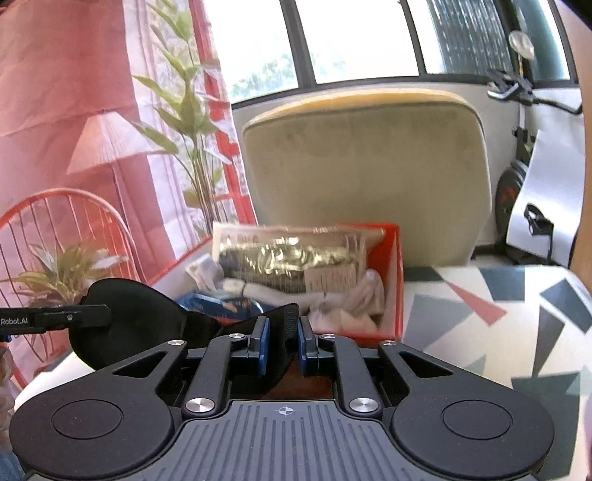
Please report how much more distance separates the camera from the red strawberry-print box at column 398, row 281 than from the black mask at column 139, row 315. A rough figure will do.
Approximately 4 centimeters.
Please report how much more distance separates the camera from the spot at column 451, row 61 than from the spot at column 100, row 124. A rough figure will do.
Approximately 81 centimeters.
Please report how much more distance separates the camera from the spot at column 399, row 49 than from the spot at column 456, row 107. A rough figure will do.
Approximately 104 centimeters.
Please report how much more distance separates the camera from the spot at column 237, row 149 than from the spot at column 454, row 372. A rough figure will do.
Approximately 88 centimeters.
